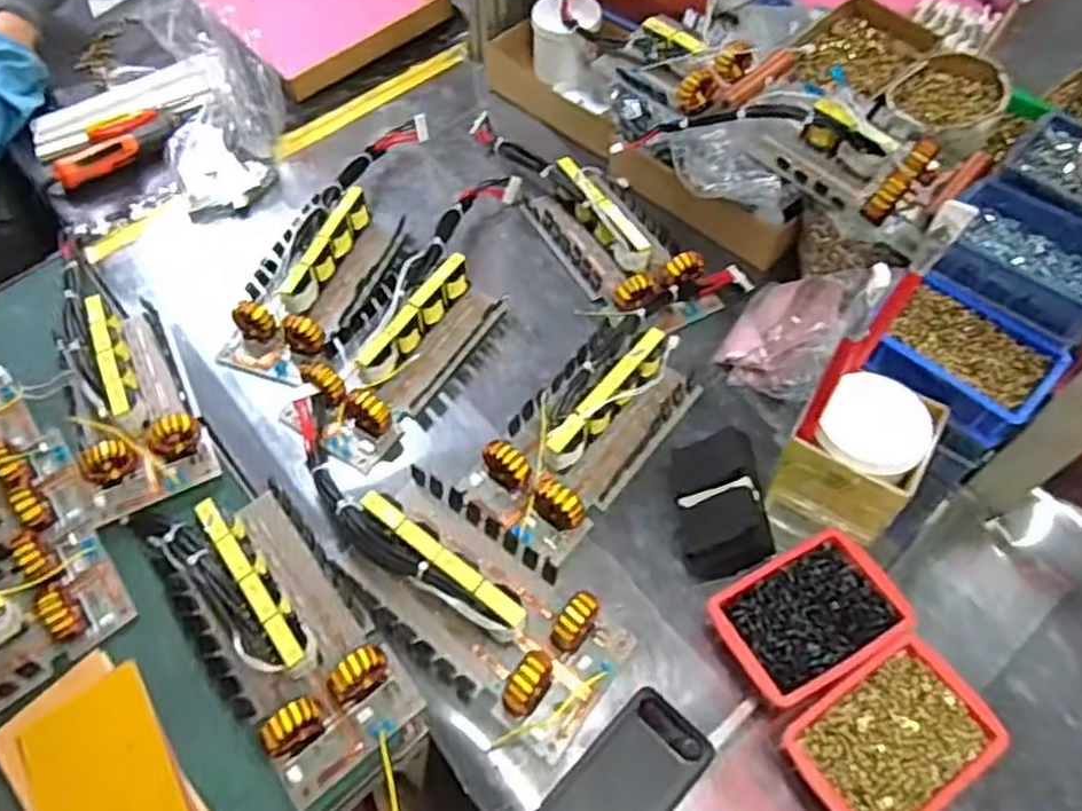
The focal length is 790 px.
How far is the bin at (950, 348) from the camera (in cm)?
71.3
